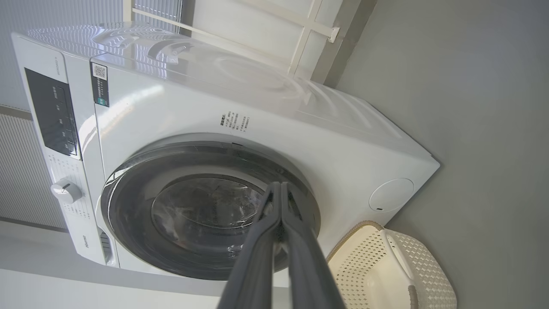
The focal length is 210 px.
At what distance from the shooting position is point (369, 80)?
785 mm

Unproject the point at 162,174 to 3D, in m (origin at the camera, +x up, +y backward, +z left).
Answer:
(-0.037, -0.384, 0.210)

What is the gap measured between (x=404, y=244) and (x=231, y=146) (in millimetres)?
380

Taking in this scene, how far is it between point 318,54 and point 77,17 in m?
1.23

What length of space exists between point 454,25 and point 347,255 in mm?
648

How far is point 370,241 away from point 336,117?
0.31 meters

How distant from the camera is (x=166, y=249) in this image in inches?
20.66

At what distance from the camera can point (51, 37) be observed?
0.31m

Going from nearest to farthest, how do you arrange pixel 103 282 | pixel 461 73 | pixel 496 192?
pixel 496 192, pixel 461 73, pixel 103 282

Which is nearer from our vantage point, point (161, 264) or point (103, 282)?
point (161, 264)

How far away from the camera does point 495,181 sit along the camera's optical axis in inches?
13.91

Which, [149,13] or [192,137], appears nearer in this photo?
[192,137]

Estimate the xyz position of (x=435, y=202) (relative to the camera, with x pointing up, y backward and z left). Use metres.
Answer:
(-0.106, -0.451, -0.354)

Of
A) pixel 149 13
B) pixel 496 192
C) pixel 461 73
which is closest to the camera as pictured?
pixel 496 192

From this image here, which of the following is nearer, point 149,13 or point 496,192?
point 496,192

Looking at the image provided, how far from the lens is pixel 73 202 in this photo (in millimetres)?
430

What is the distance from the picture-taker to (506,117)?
357 mm

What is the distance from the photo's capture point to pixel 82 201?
0.45 m

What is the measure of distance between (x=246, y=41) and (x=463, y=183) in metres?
1.07

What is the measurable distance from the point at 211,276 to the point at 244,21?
1.10 m

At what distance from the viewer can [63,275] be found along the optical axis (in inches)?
53.07

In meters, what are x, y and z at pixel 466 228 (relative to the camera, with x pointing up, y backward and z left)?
(-0.140, -0.380, -0.363)

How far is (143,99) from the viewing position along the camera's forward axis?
33.1 centimetres
